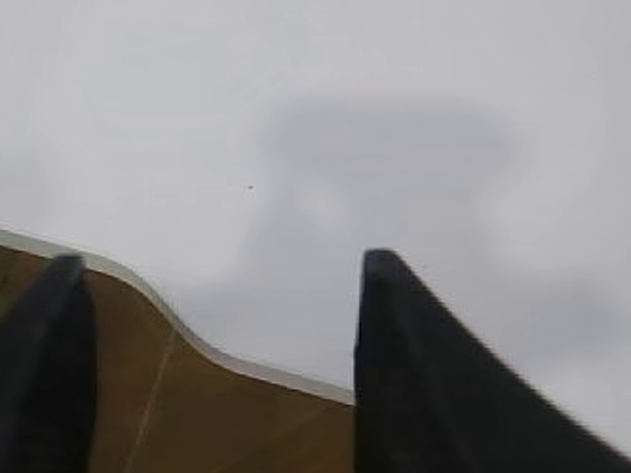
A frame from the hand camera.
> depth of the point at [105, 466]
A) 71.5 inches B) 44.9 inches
B) 44.9 inches
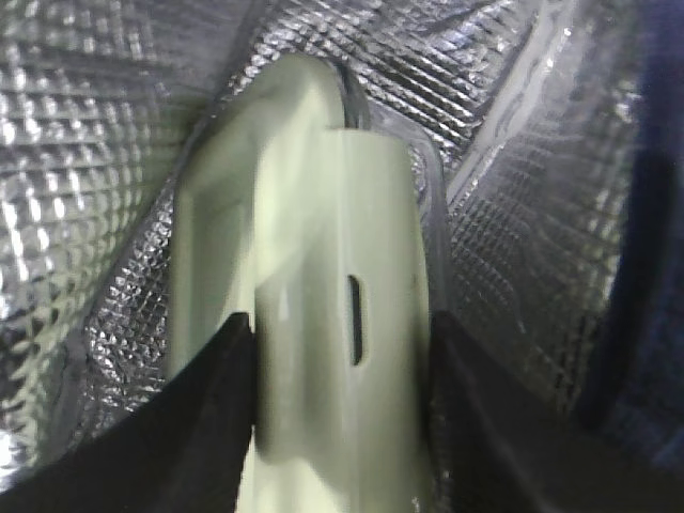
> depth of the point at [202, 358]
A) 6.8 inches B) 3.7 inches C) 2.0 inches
B) 3.7 inches
